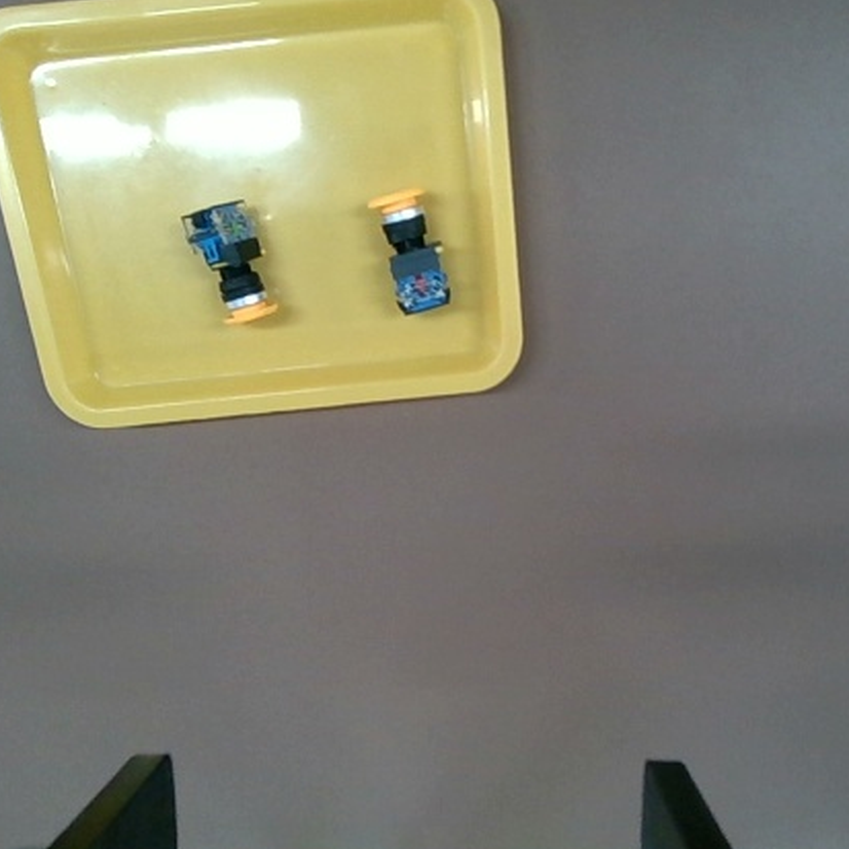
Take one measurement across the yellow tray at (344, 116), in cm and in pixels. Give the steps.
Physical size ~ 33.5 cm
Edges: (5, 223), (512, 174)
Apparent size = sqrt((512 - 5)**2 + (223 - 174)**2) = 509 px
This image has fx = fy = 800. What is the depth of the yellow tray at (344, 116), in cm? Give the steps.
Distance from the camera = focal length * physical size / apparent size = 800 * 33.5 / 509 = 52.7 cm
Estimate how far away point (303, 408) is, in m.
0.560
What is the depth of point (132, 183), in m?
0.539
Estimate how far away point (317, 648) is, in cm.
63.9
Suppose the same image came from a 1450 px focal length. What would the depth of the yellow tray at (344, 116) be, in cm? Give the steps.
Distance from the camera = focal length * physical size / apparent size = 1450 * 33.5 / 509 = 95.4 cm
